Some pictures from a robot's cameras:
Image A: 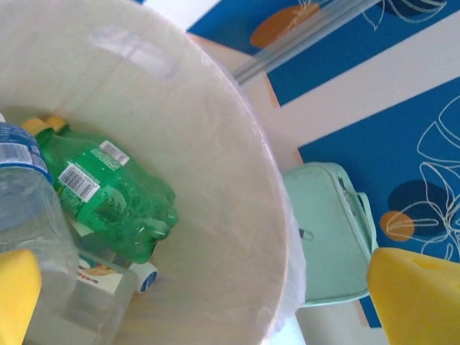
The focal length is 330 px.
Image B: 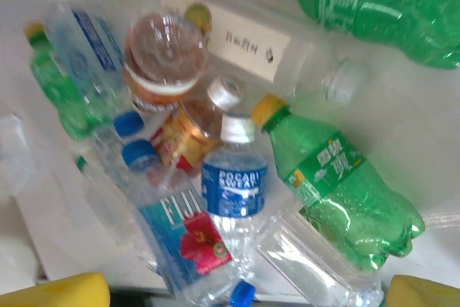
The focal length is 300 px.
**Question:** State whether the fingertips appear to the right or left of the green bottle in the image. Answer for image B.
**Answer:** left

